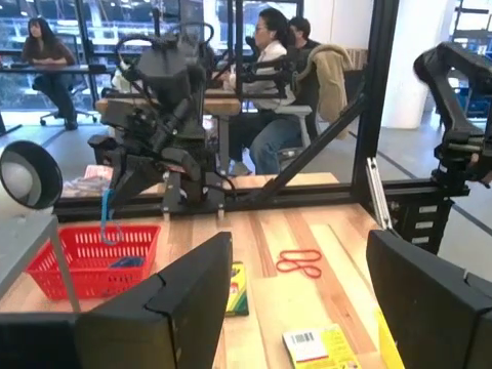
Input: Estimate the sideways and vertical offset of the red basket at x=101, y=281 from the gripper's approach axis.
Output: left by 23.8 cm; down by 21.0 cm
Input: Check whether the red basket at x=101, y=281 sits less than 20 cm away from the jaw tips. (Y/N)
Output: N
